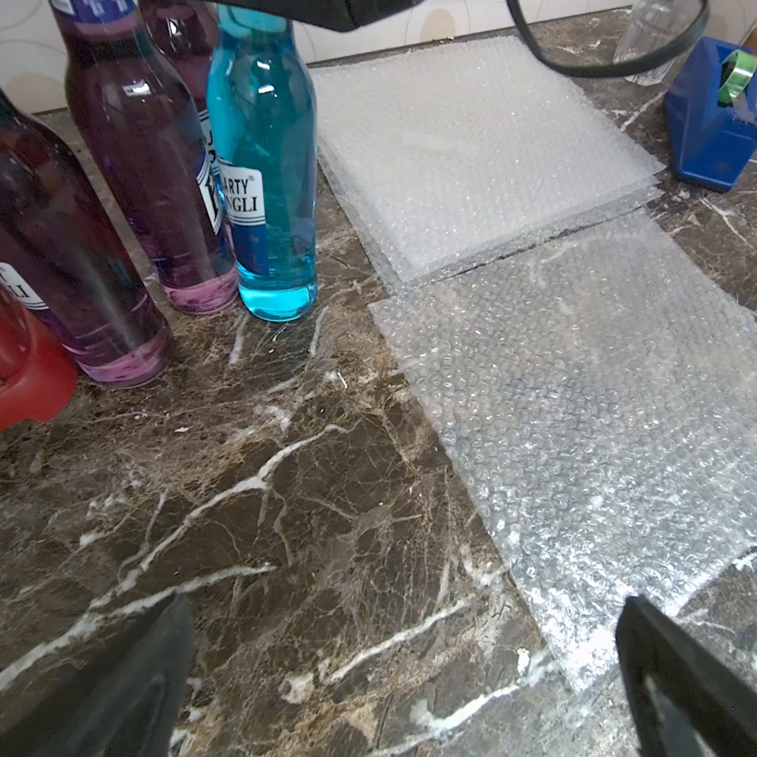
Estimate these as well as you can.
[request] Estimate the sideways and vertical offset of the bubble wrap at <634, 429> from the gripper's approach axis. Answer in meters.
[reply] 0.166 meters to the right, then 0.081 meters down
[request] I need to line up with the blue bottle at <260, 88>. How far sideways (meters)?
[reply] 0.060 meters to the left
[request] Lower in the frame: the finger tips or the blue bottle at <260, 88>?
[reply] the finger tips
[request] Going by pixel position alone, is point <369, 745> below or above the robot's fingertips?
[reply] below
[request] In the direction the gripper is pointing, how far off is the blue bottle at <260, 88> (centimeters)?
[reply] 14.8 centimeters
